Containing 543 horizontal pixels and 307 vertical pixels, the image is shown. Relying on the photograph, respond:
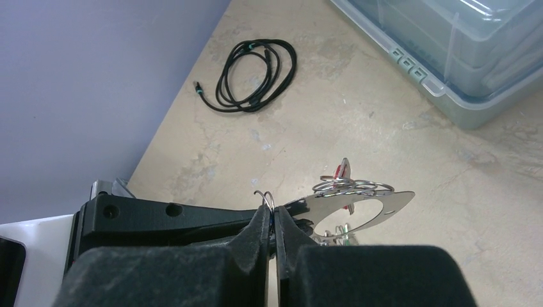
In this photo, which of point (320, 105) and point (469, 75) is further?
point (320, 105)

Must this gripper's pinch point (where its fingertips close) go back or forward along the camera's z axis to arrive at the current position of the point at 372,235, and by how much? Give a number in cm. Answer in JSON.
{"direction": "forward", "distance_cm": 24.1}

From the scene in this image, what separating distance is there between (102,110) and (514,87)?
705 millimetres

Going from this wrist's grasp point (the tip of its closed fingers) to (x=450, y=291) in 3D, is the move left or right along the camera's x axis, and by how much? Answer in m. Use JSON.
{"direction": "right", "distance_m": 0.021}

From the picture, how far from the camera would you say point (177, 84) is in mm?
717

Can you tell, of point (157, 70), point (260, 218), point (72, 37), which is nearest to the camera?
point (260, 218)

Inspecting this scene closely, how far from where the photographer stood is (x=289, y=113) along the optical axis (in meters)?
0.518

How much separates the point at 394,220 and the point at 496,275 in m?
0.122

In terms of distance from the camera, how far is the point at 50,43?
50.5 cm

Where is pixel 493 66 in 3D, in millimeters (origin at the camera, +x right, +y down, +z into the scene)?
(188, -79, 238)

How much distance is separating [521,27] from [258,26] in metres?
0.522

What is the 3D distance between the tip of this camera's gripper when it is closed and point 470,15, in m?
0.216

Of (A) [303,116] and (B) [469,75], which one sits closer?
(B) [469,75]

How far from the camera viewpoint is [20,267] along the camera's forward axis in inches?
5.14

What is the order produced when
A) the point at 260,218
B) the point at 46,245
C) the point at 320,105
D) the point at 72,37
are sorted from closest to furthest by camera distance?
1. the point at 260,218
2. the point at 46,245
3. the point at 320,105
4. the point at 72,37

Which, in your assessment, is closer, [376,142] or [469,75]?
[469,75]

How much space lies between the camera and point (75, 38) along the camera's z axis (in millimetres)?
528

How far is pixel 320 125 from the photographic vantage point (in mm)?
482

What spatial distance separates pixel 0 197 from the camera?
53.1 centimetres

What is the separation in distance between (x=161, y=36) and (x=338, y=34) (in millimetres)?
409

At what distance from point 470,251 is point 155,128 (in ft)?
2.278

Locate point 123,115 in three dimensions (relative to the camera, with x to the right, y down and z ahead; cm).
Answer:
(-35.9, -9.8, 64.6)

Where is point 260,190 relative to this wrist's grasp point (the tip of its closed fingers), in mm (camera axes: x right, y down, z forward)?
(-27, 34, 350)

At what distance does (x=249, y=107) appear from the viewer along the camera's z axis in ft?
1.833

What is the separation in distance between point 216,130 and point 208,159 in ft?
0.216

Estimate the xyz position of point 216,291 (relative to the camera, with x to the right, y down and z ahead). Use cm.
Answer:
(-0.7, 1.5, 3.2)

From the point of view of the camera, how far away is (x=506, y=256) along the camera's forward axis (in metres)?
0.315
